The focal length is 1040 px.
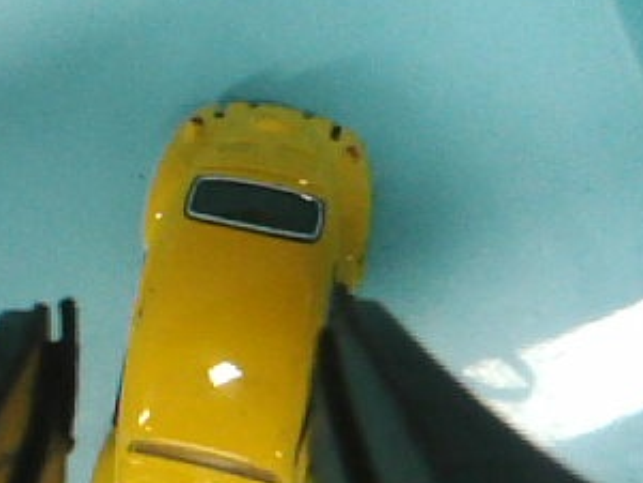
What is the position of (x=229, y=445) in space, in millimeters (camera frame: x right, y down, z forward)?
(-16, 35, 184)

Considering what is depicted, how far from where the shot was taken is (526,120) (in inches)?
9.09

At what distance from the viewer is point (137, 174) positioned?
23.1 centimetres

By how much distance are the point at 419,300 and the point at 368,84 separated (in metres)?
0.05

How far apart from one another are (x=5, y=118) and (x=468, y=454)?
6.69 inches

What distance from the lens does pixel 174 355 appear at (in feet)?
0.61

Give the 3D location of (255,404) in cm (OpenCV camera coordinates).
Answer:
(-1.2, 2.8, 18.4)

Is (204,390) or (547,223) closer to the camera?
(204,390)

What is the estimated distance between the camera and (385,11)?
0.23 meters

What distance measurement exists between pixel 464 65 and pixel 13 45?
3.95 inches

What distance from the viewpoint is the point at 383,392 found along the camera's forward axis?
0.10 metres

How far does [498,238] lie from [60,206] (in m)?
0.10

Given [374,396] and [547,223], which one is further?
[547,223]

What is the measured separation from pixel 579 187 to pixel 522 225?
14 mm

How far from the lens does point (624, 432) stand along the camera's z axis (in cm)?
23.6

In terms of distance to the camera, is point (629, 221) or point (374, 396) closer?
point (374, 396)

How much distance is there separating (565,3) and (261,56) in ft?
0.21

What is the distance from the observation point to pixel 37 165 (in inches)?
9.11

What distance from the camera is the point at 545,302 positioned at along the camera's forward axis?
0.23 metres

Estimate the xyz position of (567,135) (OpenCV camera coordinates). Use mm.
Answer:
(52, -23, 231)

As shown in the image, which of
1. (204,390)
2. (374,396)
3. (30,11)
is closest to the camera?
(374,396)

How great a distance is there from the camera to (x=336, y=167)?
0.21 meters

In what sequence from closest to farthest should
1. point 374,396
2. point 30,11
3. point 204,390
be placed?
point 374,396
point 204,390
point 30,11
